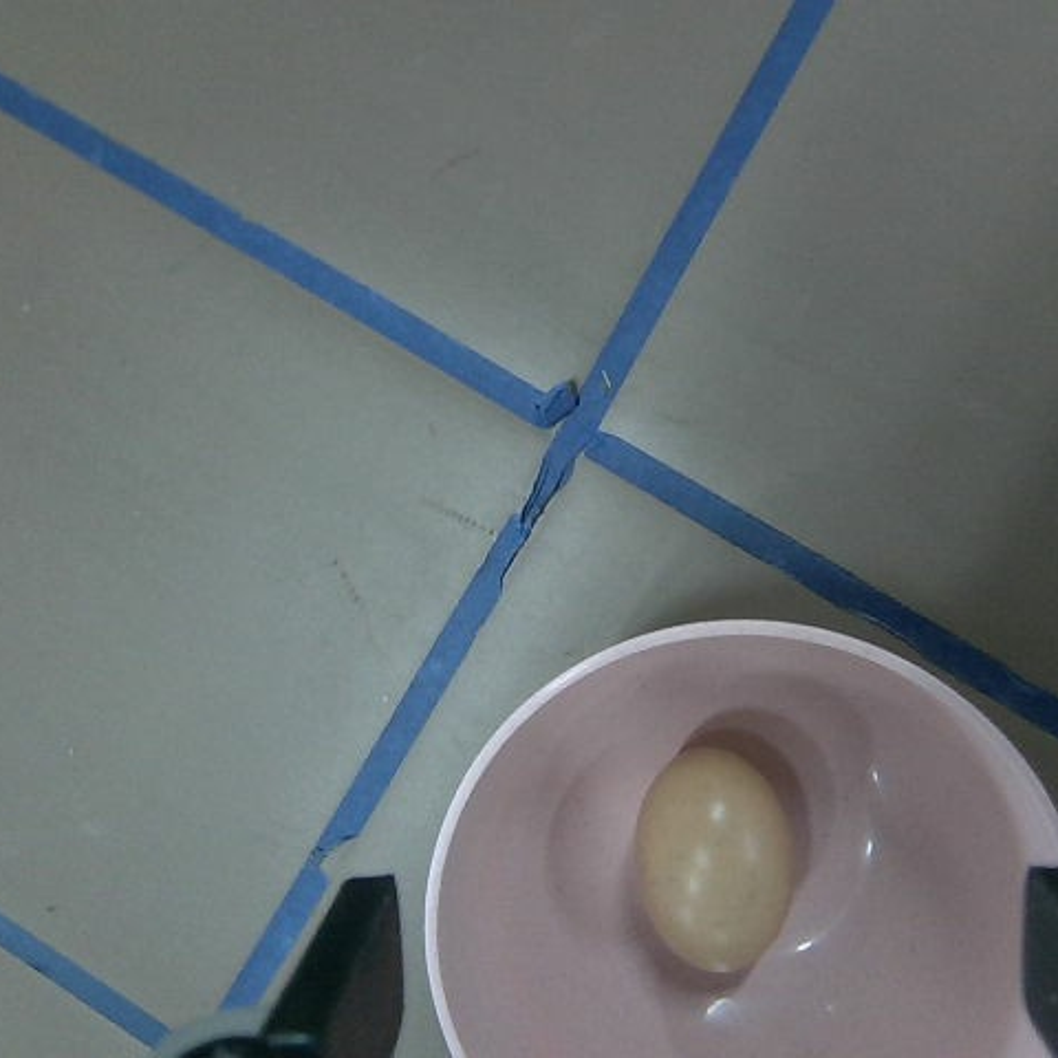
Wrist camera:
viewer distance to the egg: 26 cm.
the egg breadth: 4 cm.
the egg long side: 6 cm.
